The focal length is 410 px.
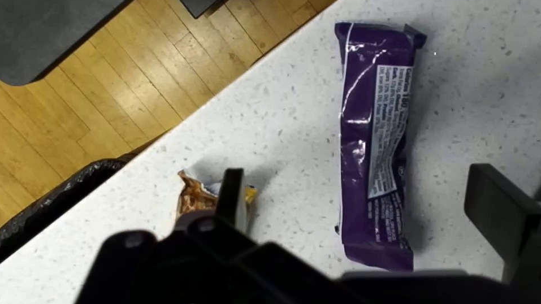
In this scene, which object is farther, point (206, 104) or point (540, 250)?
point (206, 104)

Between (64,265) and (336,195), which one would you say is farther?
(64,265)

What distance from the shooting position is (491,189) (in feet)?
0.46

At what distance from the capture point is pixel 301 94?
0.24 meters

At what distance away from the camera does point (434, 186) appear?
0.25m

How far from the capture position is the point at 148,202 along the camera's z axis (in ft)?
0.87

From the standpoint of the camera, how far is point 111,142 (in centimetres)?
118.2

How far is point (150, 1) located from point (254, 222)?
941 millimetres

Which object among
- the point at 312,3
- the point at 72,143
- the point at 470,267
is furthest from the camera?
the point at 72,143

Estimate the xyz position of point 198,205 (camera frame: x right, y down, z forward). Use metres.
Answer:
(-0.041, 0.031, 0.239)

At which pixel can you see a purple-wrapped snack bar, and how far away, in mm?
(376, 152), 213 mm

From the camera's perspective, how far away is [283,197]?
0.26 meters

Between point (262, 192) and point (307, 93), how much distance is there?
6.8 centimetres

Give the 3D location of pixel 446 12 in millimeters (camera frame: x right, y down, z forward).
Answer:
(94, -75, 216)

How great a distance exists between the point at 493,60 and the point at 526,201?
0.13 m

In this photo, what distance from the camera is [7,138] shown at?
3.949 ft

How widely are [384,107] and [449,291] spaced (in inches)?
5.13

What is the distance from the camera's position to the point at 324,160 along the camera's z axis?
248 mm
